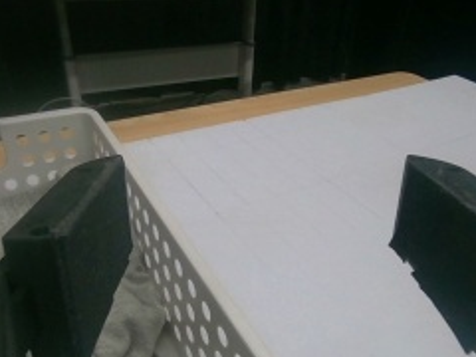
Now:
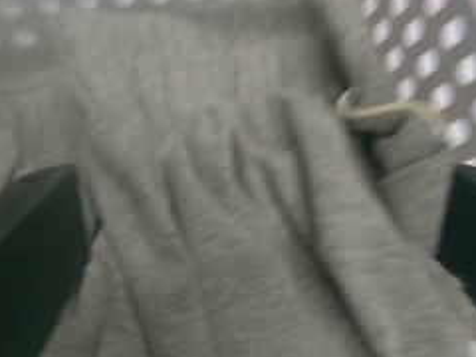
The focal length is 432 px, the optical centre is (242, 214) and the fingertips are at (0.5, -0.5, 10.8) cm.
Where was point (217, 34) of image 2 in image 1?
[4, 210]
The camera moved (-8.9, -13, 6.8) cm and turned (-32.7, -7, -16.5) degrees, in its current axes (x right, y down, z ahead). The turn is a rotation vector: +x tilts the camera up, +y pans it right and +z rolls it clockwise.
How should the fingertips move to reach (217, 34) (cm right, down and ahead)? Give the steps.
Match in image 1: (4, 210)
Lens distortion: small
Corrected for the turn = (4, 210) rotated by (32.7, 7, 16.5) degrees = (74, -136)
Shift in y = -136 - 34 = -170 px
Pixels from centre = -136 - 214 = -350 px
Depth = (focal length * move down - pixels from centre * move ahead) / shift = (432 * (-13) - (-350) * 6.8) / (-170) = (-5616 - (-2380)) / (-170) = -3236 / (-170) = 19.0 cm
Right of the camera = (x - centre x) * depth / focal length = (217 - 242) * 19.0 / 432 = -1.1 cm
Down from the camera = (y - centre y) * depth / focal length = (34 - 214) * 19.0 / 432 = -7.9 cm
Offset = (right, down, depth) - fingertips = (-1.1, -7.9, 19.0) - (0.5, -0.5, 10.8) = (-1.6, -7.4, 8.2) cm
Is that point where the fingertips would close? no
